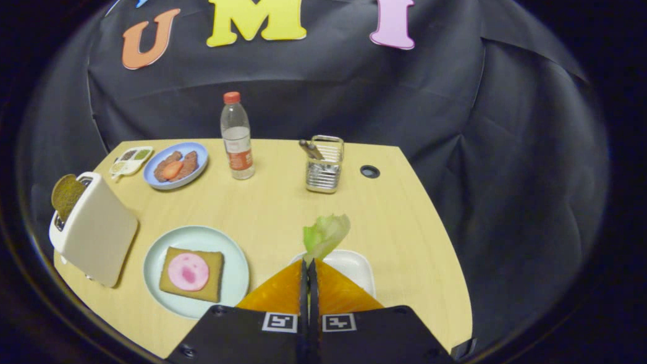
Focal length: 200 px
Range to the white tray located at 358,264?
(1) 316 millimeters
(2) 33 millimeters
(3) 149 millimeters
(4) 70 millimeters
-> 1
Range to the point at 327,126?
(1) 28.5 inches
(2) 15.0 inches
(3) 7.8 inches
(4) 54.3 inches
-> 1
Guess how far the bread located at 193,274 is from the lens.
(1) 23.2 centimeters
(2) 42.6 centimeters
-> 1
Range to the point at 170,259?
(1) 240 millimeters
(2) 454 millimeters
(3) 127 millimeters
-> 1
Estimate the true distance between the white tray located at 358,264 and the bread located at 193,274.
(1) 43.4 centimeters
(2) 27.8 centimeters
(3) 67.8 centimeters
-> 2
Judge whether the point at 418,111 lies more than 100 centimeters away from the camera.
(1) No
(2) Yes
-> 1
